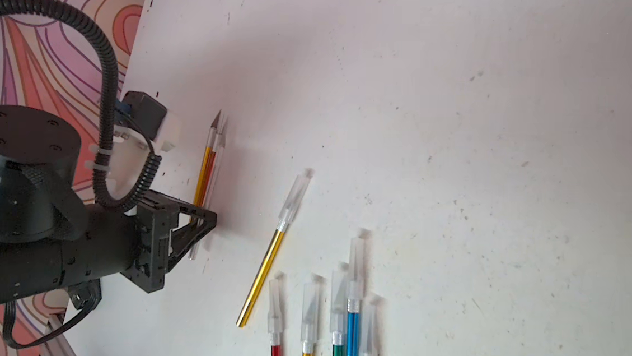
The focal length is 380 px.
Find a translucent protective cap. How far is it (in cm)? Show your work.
Pixel: (303, 179)
Endpoints: (280, 230), (307, 169)
Apparent size = sqrt((307 - 280)**2 + (230 - 169)**2) = 67 px
True size ~ 5.7 cm
Depth = focal length * true size / apparent size = 380 * 5.7 / 67 = 32.3 cm
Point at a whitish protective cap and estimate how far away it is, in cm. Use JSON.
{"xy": [276, 282], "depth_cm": 33.3}
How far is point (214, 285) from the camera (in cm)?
39.3
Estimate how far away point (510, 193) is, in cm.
22.1
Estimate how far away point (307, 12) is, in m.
0.38
